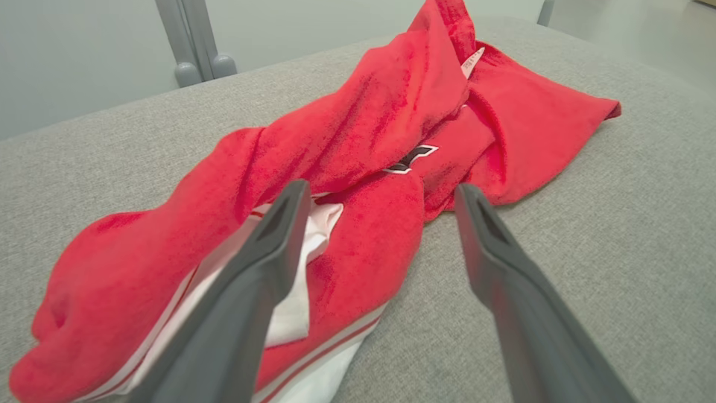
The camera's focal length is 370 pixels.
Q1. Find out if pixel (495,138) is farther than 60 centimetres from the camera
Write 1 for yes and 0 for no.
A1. 0

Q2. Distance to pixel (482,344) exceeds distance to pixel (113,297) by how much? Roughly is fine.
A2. 4 centimetres.

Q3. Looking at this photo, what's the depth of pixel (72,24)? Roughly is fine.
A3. 52 centimetres.

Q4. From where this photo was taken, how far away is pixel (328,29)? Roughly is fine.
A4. 74 centimetres.

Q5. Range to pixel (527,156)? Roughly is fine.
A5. 26 centimetres.

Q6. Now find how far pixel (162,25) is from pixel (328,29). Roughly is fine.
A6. 31 centimetres.

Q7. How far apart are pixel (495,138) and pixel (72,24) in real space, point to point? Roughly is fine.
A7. 62 centimetres.

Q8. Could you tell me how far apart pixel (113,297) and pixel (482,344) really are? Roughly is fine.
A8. 16 centimetres.

